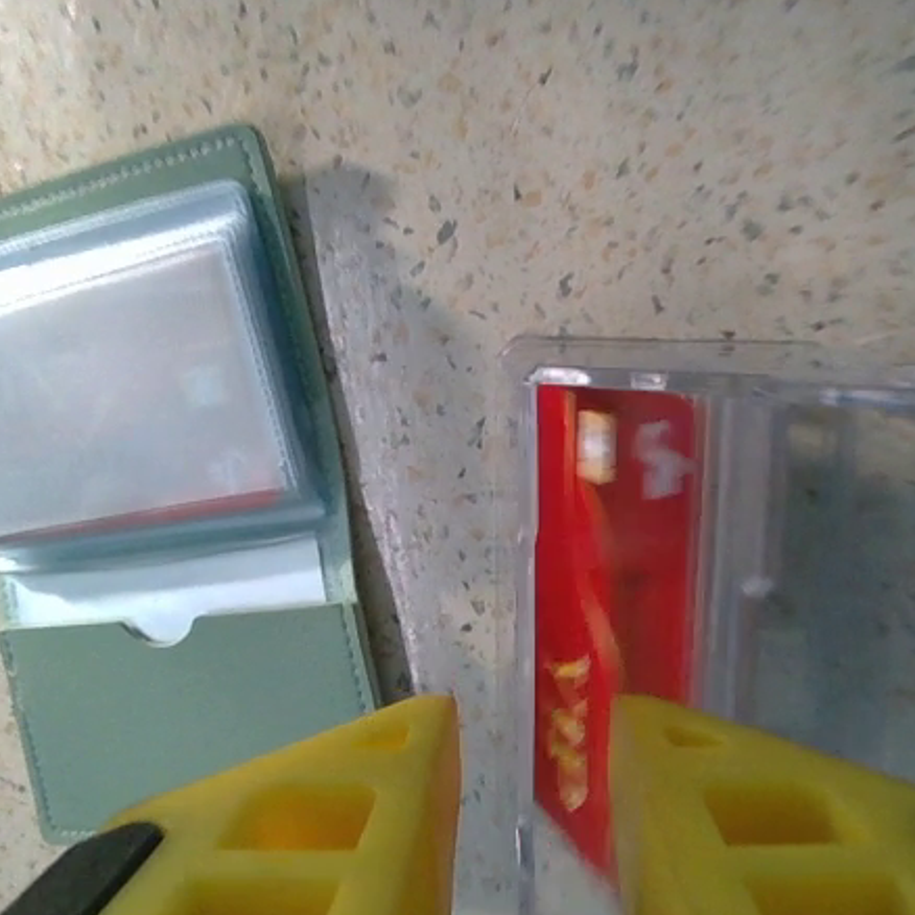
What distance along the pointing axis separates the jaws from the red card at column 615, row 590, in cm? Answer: 3.2
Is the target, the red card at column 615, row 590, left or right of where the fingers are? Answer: right
